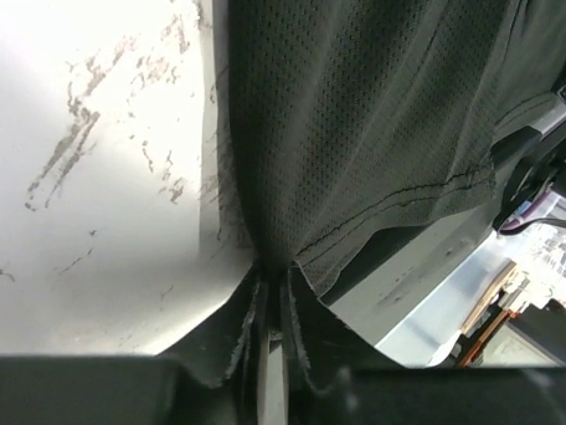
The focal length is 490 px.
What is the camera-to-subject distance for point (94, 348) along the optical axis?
11.2 centimetres

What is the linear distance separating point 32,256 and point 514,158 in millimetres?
316

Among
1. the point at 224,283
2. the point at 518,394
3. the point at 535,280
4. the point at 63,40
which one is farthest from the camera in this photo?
the point at 535,280

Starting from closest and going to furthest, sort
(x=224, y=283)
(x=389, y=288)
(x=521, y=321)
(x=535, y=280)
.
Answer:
(x=224, y=283)
(x=389, y=288)
(x=535, y=280)
(x=521, y=321)

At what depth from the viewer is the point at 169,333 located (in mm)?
134

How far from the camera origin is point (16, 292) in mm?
85

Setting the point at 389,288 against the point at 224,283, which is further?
the point at 389,288

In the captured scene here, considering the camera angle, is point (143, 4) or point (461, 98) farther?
point (461, 98)

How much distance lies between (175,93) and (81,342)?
6.0 cm

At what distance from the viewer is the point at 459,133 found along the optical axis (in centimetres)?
17.4

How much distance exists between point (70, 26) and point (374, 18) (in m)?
0.067

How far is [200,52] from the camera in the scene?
0.084m

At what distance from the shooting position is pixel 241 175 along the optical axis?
0.110m

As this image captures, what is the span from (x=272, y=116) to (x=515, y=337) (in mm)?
4240

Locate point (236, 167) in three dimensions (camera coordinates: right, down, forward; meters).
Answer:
(-0.010, -0.010, 0.109)

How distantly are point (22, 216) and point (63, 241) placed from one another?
0.035 ft

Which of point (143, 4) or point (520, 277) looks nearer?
point (143, 4)

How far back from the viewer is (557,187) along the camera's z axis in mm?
405

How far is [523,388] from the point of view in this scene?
0.033 metres

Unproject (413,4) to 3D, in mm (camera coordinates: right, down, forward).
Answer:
(30, -48, 111)

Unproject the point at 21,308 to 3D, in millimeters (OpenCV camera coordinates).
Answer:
(-48, 18, 88)

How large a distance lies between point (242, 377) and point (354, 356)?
0.070 ft

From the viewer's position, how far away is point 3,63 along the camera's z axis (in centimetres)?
6.1
